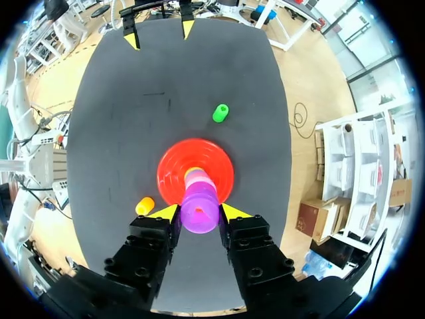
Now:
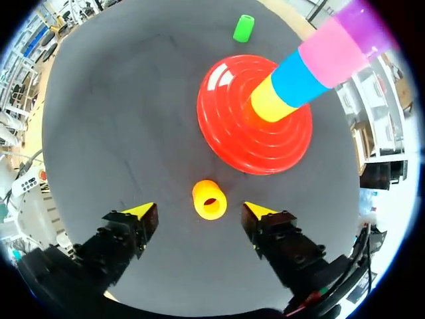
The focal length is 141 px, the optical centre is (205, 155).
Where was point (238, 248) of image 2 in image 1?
hidden
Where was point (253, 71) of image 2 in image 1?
[199, 155]
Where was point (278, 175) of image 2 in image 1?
hidden
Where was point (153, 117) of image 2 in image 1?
[138, 157]
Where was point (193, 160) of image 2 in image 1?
[148, 187]
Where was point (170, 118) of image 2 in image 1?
[146, 162]
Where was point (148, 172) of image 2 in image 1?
[127, 182]
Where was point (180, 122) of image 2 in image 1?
[149, 166]
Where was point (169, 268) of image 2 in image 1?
[118, 230]
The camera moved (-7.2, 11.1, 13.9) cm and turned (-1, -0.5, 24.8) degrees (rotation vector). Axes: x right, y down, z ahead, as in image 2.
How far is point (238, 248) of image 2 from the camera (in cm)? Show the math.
In image 1: hidden, so can't triangulate
Estimated depth ≈ 16.4 cm
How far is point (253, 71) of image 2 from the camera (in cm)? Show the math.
In image 1: (199, 155)
Lens distortion: too large to triangulate
Estimated depth ≈ 15.4 cm
